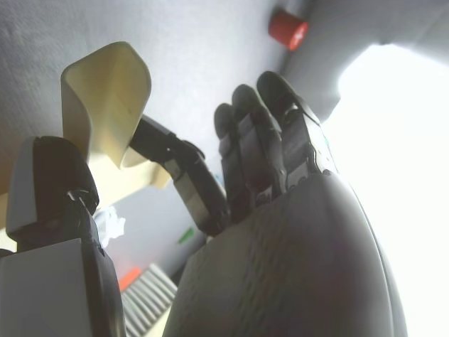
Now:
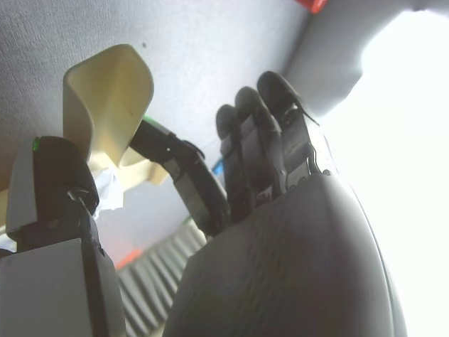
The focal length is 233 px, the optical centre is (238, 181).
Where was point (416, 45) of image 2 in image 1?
[385, 73]
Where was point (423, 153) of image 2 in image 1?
[401, 168]
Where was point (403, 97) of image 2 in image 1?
[378, 118]
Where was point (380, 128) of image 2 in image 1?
[360, 145]
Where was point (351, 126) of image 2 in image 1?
[334, 144]
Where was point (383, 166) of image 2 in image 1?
[367, 180]
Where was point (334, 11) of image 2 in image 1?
[311, 44]
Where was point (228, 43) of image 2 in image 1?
[215, 80]
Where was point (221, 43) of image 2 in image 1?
[209, 81]
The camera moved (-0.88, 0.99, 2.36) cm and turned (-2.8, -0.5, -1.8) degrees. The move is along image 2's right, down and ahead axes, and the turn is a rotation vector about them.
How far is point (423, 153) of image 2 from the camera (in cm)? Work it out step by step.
In image 1: (401, 168)
Lens distortion: small
With the camera's turn undone = (401, 168) rotated by (2.8, 0.5, 1.8) degrees = (405, 162)
Disparity in x = 405 - 423 = -18 px
Pixels from centre = 405 - 238 = 167 px
Depth = (focal length × move right - pixels from centre × move ahead) / disparity = (233 × (-0.88) - 167 × 2.36) / (-18) = (-205.04 - 394.12) / (-18) = -599.16 / (-18) = 33.3 cm
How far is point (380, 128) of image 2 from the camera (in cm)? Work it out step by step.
In image 1: (360, 145)
Lens distortion: small
With the camera's turn undone = (360, 145) rotated by (2.8, 0.5, 1.8) degrees = (365, 137)
Disparity in x = 365 - 380 = -15 px
Pixels from centre = 365 - 238 = 127 px
Depth = (focal length × move right - pixels from centre × move ahead) / disparity = (233 × (-0.88) - 127 × 2.36) / (-15) = (-205.04 - 299.72) / (-15) = -504.76 / (-15) = 33.7 cm
